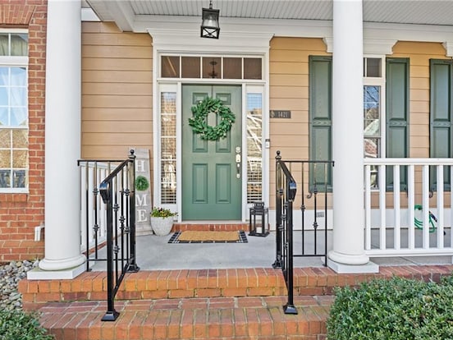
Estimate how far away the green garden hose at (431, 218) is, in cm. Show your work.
Endpoints: (420, 204), (420, 229)
True size ≈ 32.1 cm
Size in the image = 229 − 204 = 25 px
Focal length ≈ 290 px
Distance from the camera = focal length × true size / size in the image = 290 × 32.1 / 25 = 372.4 cm
